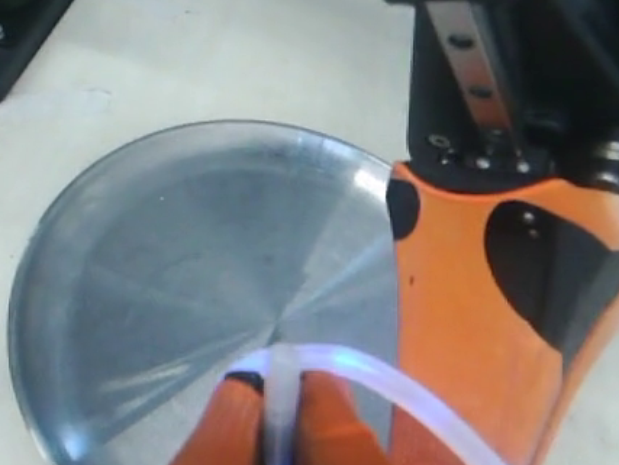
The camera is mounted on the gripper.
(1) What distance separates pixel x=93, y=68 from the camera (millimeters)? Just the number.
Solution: 465
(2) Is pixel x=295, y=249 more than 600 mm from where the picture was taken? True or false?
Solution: false
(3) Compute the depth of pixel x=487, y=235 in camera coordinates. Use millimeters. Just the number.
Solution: 183
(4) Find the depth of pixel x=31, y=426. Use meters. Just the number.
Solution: 0.305
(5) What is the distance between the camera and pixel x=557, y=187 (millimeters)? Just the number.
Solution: 177
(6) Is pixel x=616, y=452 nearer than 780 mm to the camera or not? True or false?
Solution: true
